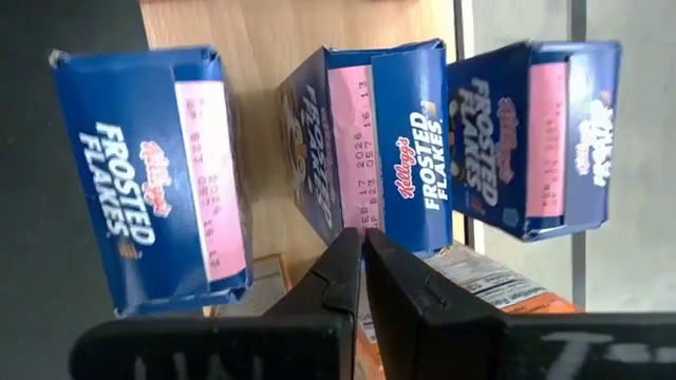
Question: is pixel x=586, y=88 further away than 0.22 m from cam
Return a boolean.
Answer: false

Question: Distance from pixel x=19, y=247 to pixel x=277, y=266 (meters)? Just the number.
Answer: 0.18

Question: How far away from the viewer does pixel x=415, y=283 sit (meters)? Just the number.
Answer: 0.07

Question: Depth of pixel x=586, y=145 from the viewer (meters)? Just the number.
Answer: 0.12

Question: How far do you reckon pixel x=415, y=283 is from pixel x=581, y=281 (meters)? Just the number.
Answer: 1.84

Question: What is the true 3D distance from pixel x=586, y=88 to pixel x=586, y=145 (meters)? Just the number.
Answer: 0.02

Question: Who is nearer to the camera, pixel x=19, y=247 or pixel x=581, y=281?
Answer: pixel x=19, y=247

